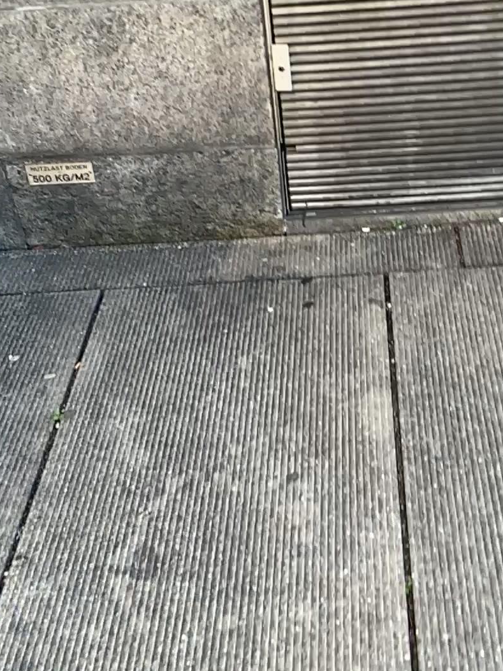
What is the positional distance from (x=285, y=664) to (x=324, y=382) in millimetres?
746

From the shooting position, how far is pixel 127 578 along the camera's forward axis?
1893 millimetres

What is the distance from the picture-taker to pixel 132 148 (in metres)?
2.68

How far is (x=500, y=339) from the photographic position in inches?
92.0

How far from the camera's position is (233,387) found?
232 cm

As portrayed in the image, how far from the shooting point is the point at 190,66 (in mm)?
2525

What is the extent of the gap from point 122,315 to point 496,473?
1.06 meters

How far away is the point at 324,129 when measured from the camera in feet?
8.54

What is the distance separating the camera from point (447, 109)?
2.53 m

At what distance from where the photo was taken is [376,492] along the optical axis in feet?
6.55

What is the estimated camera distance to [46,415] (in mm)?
2301

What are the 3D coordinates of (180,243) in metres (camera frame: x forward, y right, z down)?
(2.83, -0.20, -0.26)

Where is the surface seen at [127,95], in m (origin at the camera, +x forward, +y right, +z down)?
(2.59, -0.32, -0.62)

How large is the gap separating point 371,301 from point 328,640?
1.02 metres

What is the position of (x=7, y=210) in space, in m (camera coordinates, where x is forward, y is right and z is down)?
(2.82, -0.67, -0.35)
